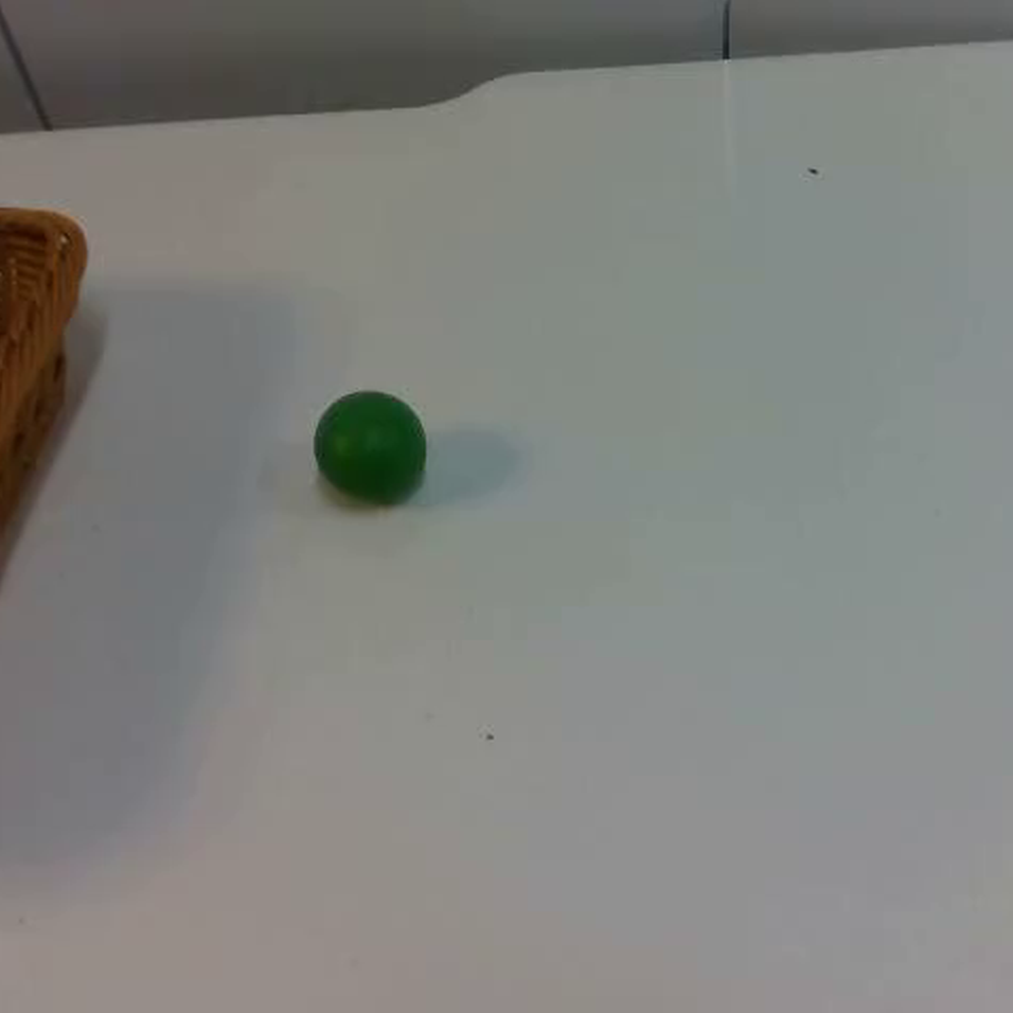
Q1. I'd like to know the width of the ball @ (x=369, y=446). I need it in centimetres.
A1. 4.3cm or so.

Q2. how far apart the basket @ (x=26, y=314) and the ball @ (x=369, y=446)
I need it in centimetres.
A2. Close to 13.7cm.

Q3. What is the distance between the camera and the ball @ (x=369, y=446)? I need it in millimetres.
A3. The ball @ (x=369, y=446) sits about 494mm away.

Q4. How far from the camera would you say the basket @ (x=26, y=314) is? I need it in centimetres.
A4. I'd estimate 49.2cm.

